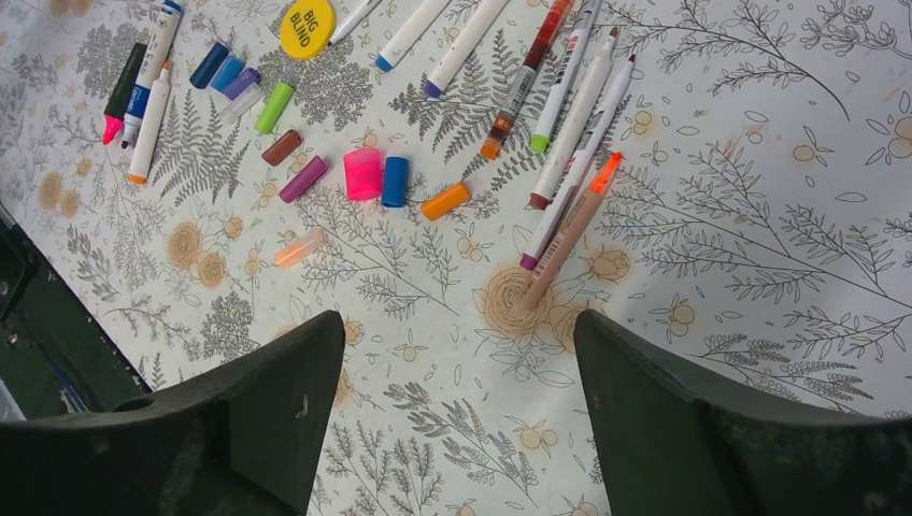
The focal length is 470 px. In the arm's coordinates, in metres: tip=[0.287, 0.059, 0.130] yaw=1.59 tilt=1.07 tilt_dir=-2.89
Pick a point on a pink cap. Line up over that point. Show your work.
Pink cap: pixel (362, 160)
Going straight down, the gripper lands at: (544, 325)
Offset right in the picture ≈ -0.114 m
Offset up in the picture ≈ 0.109 m
Picture right, in the arm's axes = (cos(yaw), sin(yaw)) = (cos(1.59), sin(1.59)) = (-0.019, 1.000)
Picture up, in the arm's axes = (-sin(yaw), cos(yaw)) = (-1.000, -0.019)
Move = offset right × picture right + offset up × picture up = -0.114 × (-0.019, 1.000) + 0.109 × (-1.000, -0.019) = (-0.107, -0.116) m
Goal = tip + move = (0.287, 0.059) + (-0.107, -0.116) = (0.180, -0.057) m
Distance to move = √((-0.107)² + (-0.116)²) = 0.158 m
Lined up already (within 0.02 m)? 0.158 ≥ 0.02, so no
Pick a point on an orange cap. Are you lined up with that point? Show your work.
Orange cap: pixel (454, 196)
Going straight down, the gripper lands at: (544, 325)
Offset right in the picture ≈ -0.050 m
Offset up in the picture ≈ 0.079 m
Picture right, in the arm's axes = (cos(yaw), sin(yaw)) = (cos(1.59), sin(1.59)) = (-0.019, 1.000)
Picture up, in the arm's axes = (-sin(yaw), cos(yaw)) = (-1.000, -0.019)
Move = offset right × picture right + offset up × picture up = -0.050 × (-0.019, 1.000) + 0.079 × (-1.000, -0.019) = (-0.078, -0.052) m
Goal = tip + move = (0.287, 0.059) + (-0.078, -0.052) = (0.209, 0.007) m
Distance to move = √((-0.078)² + (-0.052)²) = 0.094 m
Lined up (within 0.02 m)? 0.094 ≥ 0.02, so no
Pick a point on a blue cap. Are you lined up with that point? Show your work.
Blue cap: pixel (397, 163)
Going straight down, the gripper lands at: (544, 325)
Offset right in the picture ≈ -0.089 m
Offset up in the picture ≈ 0.104 m
Picture right, in the arm's axes = (cos(yaw), sin(yaw)) = (cos(1.59), sin(1.59)) = (-0.019, 1.000)
Picture up, in the arm's axes = (-sin(yaw), cos(yaw)) = (-1.000, -0.019)
Move = offset right × picture right + offset up × picture up = -0.089 × (-0.019, 1.000) + 0.104 × (-1.000, -0.019) = (-0.102, -0.091) m
Goal = tip + move = (0.287, 0.059) + (-0.102, -0.091) = (0.185, -0.032) m
Distance to move = √((-0.102)² + (-0.091)²) = 0.137 m
Lined up (within 0.02 m)? 0.137 ≥ 0.02, so no
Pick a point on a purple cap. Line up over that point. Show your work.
Purple cap: pixel (314, 169)
Going straight down, the gripper lands at: (544, 325)
Offset right in the picture ≈ -0.157 m
Offset up in the picture ≈ 0.110 m
Picture right, in the arm's axes = (cos(yaw), sin(yaw)) = (cos(1.59), sin(1.59)) = (-0.019, 1.000)
Picture up, in the arm's axes = (-sin(yaw), cos(yaw)) = (-1.000, -0.019)
Move = offset right × picture right + offset up × picture up = -0.157 × (-0.019, 1.000) + 0.110 × (-1.000, -0.019) = (-0.107, -0.159) m
Goal = tip + move = (0.287, 0.059) + (-0.107, -0.159) = (0.180, -0.100) m
Distance to move = √((-0.107)² + (-0.159)²) = 0.192 m
Lined up already (within 0.02 m)? 0.192 ≥ 0.02, so no
